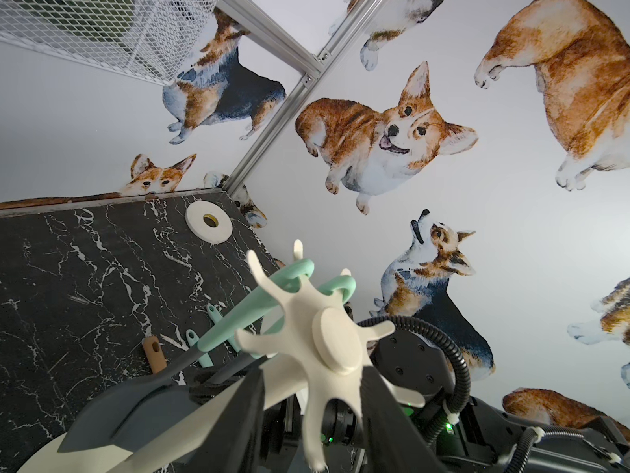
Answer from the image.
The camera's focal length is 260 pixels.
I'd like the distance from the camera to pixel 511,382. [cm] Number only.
61.6
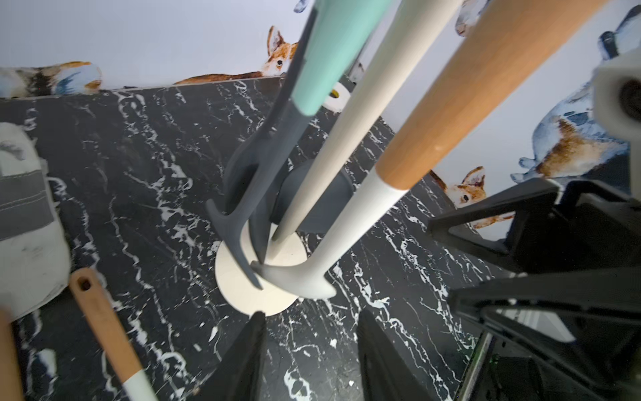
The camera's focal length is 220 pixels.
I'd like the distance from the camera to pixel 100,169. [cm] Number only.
31.6
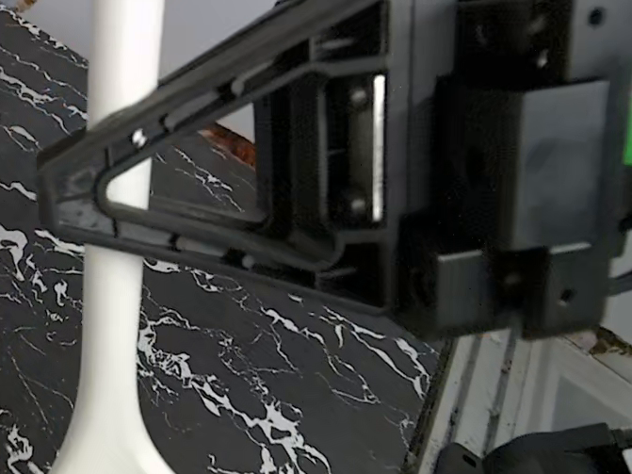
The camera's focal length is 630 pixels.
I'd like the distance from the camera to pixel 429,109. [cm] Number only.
14.2
